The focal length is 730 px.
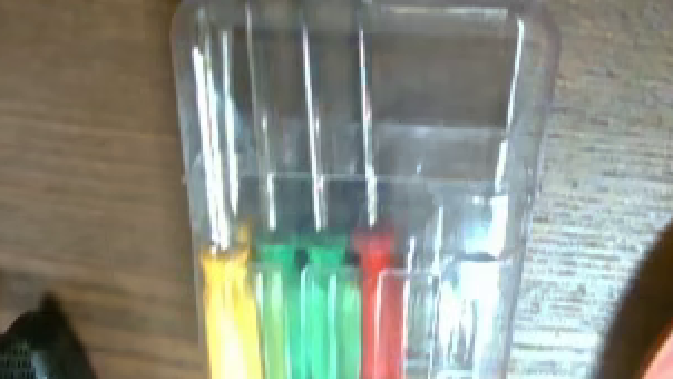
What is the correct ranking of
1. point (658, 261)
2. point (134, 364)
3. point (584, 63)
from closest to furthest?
point (584, 63) < point (658, 261) < point (134, 364)

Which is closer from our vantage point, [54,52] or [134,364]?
[54,52]

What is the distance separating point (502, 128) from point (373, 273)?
45 mm

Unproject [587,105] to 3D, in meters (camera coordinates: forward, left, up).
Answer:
(0.153, -0.055, 0.018)

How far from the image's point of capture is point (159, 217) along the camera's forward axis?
6.95 inches

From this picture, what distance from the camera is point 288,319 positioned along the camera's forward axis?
166 mm

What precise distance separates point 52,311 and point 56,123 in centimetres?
5.5

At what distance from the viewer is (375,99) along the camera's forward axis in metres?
0.156

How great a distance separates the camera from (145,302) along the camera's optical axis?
0.624 ft

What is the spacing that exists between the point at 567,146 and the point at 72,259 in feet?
0.400

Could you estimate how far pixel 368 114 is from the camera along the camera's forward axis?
15.8 cm

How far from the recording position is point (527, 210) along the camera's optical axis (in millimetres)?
168

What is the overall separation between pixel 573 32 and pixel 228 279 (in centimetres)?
9.1

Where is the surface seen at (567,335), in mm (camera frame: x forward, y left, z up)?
(187, -59, -37)

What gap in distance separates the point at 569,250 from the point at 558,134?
0.104ft

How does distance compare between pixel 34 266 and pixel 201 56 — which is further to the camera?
pixel 34 266

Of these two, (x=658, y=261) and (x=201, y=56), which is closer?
(x=201, y=56)

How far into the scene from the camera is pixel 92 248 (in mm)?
183

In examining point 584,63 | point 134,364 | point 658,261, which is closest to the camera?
point 584,63

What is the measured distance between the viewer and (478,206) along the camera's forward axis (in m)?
0.168

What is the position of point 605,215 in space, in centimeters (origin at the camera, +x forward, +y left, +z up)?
(16.8, -6.3, -0.6)

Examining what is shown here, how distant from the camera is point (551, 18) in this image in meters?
0.144

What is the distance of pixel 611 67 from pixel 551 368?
8.5 cm
